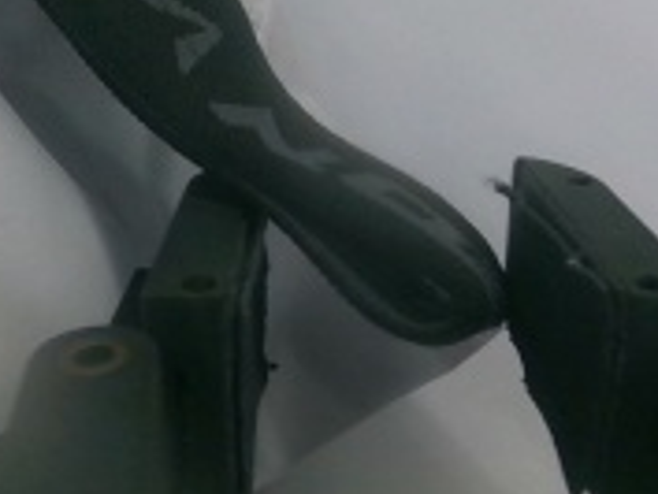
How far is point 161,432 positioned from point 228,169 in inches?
1.45

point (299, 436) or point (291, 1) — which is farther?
point (291, 1)

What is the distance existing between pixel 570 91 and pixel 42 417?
150 millimetres

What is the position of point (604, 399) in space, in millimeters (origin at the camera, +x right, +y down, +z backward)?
(25, 14, -76)

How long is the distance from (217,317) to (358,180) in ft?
0.085

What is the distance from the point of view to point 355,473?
127mm

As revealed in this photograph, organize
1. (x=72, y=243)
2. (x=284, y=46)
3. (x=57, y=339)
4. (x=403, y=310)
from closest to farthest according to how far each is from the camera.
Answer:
1. (x=57, y=339)
2. (x=403, y=310)
3. (x=72, y=243)
4. (x=284, y=46)

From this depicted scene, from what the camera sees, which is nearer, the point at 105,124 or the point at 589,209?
the point at 589,209

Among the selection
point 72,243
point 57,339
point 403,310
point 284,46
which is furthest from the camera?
point 284,46

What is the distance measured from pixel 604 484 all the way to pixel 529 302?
20mm

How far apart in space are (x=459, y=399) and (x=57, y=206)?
0.072 meters

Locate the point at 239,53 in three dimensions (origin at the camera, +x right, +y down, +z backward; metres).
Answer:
(-0.010, -0.022, -0.090)

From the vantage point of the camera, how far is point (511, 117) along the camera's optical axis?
0.566 feet

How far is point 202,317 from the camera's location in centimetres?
7.3

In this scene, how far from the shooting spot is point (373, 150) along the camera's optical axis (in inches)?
6.20

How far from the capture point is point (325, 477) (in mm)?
126

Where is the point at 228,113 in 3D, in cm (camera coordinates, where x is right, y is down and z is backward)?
(-1.1, -1.5, -8.9)

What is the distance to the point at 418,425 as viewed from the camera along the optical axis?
134 millimetres

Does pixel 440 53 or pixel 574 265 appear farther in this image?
pixel 440 53

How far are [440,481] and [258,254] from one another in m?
0.064

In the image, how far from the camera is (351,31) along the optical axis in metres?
0.171

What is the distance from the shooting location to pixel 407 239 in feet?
0.295

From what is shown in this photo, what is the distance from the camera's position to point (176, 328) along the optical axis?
2.88 inches
